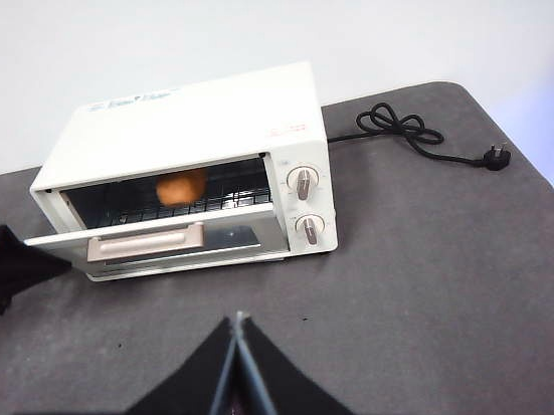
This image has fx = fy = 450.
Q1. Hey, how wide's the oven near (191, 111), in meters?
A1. Just about 0.358m.

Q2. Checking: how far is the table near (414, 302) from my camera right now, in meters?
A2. 0.557m.

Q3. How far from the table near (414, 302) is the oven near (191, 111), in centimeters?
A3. 37.7cm or so.

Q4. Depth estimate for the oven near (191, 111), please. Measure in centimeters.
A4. The oven near (191, 111) sits about 60.4cm away.

